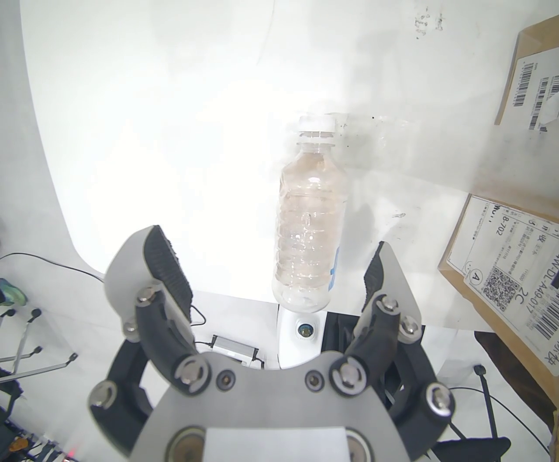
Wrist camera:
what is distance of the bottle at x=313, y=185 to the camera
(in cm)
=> Somewhere near 17.1 cm.
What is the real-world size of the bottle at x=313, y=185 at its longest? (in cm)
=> around 17.6 cm
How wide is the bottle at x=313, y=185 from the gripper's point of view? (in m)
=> The bottle at x=313, y=185: about 0.058 m.
